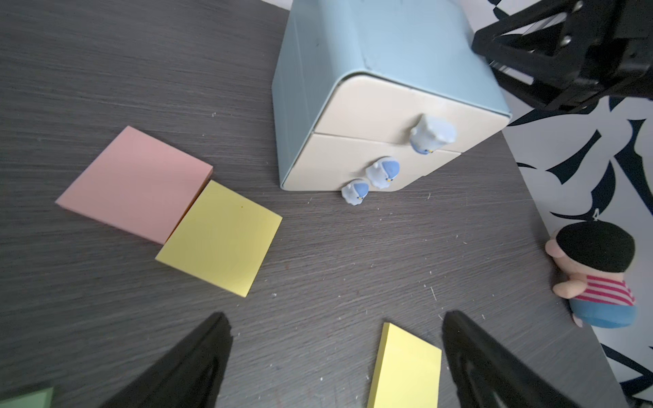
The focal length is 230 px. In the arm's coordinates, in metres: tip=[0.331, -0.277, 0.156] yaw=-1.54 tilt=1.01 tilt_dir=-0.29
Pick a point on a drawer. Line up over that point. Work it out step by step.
Drawer: at (381, 102)
Where the gripper would land: (264, 321)
Gap right in the picture ≈ 0.032 m
Gap up in the picture ≈ 0.124 m
Picture right, in the arm's axes = (cos(yaw), sin(yaw)) = (cos(-1.54), sin(-1.54)) = (0.031, -1.000)
Picture up, in the arm's axes = (-sin(yaw), cos(yaw)) = (1.000, 0.031)
Move = gap right × picture right + gap up × picture up = 0.032 × (0.031, -1.000) + 0.124 × (1.000, 0.031) = (0.125, -0.028) m
New position = tip + move = (0.331, -0.277) + (0.125, -0.028) = (0.456, -0.305) m
Distance to move = √(0.125² + (-0.028)²) = 0.128 m
Lined up before the move (within 0.02 m)? 0.128 ≥ 0.02, so no
